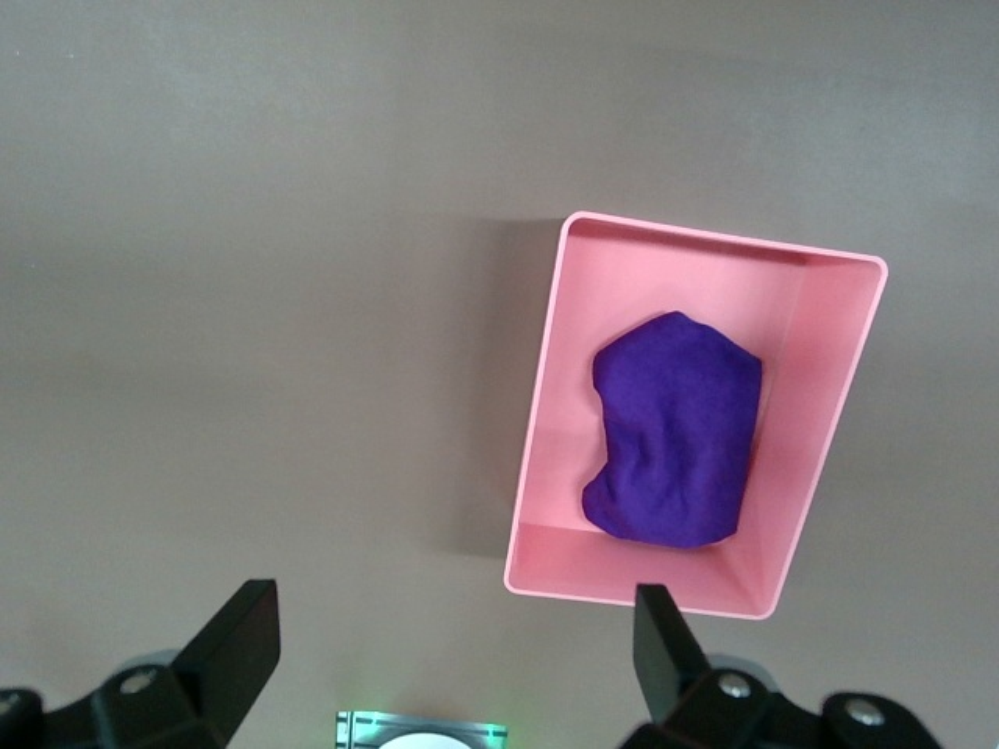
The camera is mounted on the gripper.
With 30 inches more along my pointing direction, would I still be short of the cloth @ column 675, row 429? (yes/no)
no
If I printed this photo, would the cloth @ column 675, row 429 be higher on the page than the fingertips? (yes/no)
Yes.
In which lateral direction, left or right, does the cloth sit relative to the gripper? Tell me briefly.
I'm going with right.
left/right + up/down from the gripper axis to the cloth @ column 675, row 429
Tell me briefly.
You'd move 6.8 inches to the right and 1.4 inches down.
